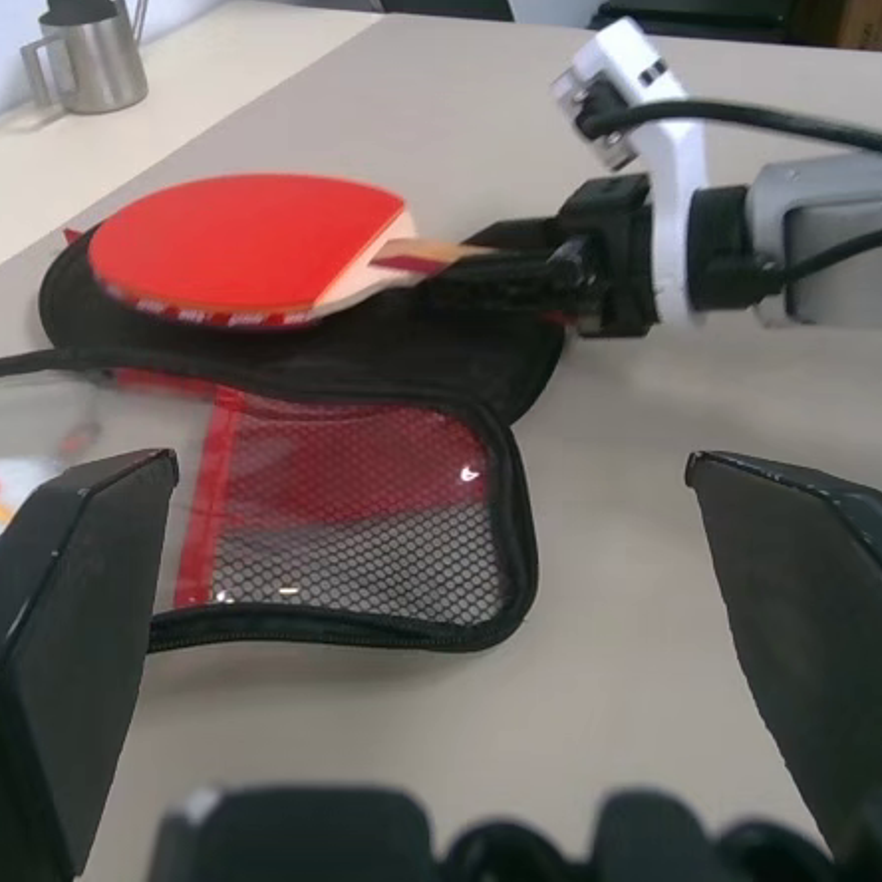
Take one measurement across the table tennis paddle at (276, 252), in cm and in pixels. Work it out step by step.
Physical size ≈ 19.6 cm
Edges: (88, 252), (489, 252)
Size in the image = 489 - 88 = 401 px
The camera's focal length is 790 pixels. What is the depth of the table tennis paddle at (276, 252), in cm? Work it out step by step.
Distance from the camera = focal length * physical size / size in the image = 790 * 19.6 / 401 = 38.6 cm
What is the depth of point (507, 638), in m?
0.250
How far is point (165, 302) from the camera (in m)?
0.349
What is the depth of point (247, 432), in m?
0.331
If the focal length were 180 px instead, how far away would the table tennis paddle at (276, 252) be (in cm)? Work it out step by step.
Distance from the camera = focal length * physical size / size in the image = 180 * 19.6 / 401 = 8.8 cm
